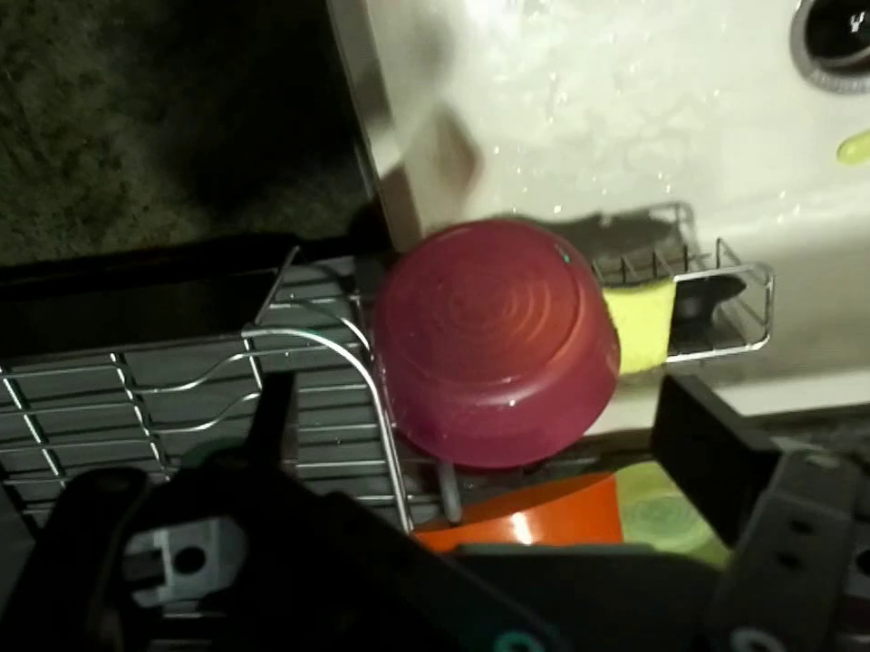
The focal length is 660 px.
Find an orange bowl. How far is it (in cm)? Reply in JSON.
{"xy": [543, 521], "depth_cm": 34.7}
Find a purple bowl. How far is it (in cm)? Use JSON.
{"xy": [497, 344], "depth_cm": 27.0}
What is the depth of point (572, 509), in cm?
34.9
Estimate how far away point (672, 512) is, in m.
0.476
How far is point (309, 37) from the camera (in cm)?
35.6
